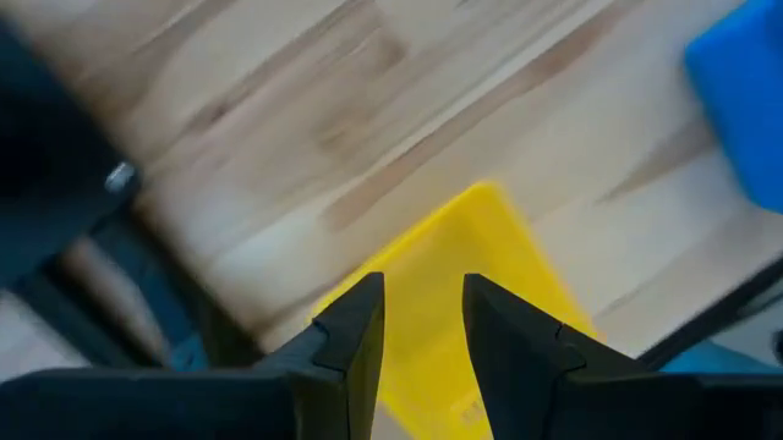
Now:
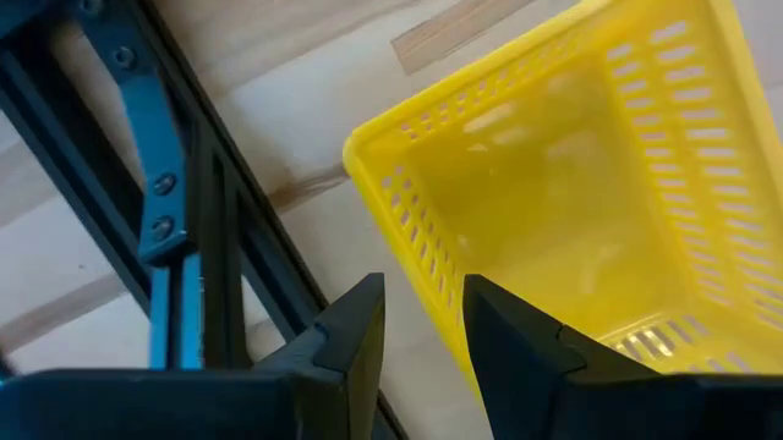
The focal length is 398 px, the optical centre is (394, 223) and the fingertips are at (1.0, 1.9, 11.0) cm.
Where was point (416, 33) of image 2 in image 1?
[336, 206]
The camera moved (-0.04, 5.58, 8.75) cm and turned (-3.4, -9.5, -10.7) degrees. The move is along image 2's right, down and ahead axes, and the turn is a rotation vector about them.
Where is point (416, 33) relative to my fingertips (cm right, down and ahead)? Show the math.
Same point in image 1: (336, 206)
Lens distortion: small
Without the rotation = (336, 206) rotated by (3.4, 9.5, 10.7) degrees = (408, 178)
Shift in y = 178 − 33 = 145 px
Pixels from centre = 178 − 223 = -45 px
Depth = (focal length × move down − pixels from centre × move ahead) ÷ shift = (398 × 5.58 − (-45) × 8.75) ÷ 145 = (2220.84 − (-393.75)) ÷ 145 = 2614.59 ÷ 145 = 18.0 cm
Right of the camera = (x − centre x) × depth ÷ focal length = (416 − 394) × 18.0 ÷ 398 = 1.0 cm
Down from the camera = (y − centre y) × depth ÷ focal length = (33 − 223) × 18.0 ÷ 398 = -8.6 cm
From the fingertips = (right, down, depth) − fingertips = (1.0, -8.6, 18.0) − (1.0, 1.9, 11.0) = (0.0, -10.5, 7.0) cm
Would closing now pinch that exact spot? no
